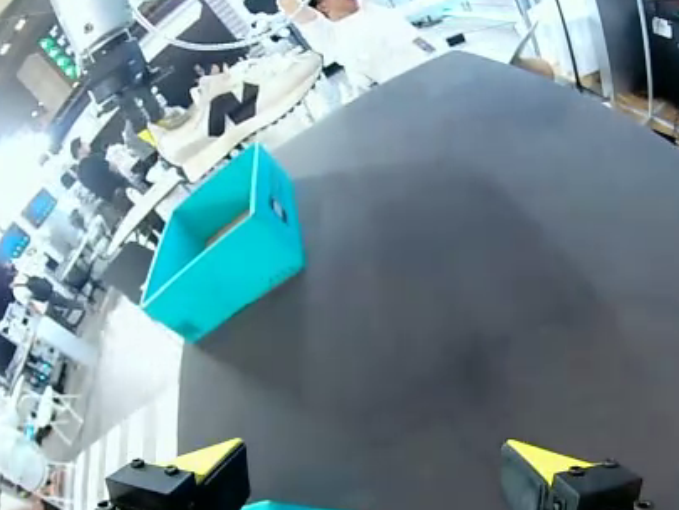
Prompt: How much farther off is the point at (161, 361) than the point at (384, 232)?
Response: Depth difference is 175.0 centimetres.

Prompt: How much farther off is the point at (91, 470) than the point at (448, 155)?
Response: Depth difference is 149.6 centimetres.

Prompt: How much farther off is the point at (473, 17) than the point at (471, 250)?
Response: Depth difference is 338.1 centimetres.

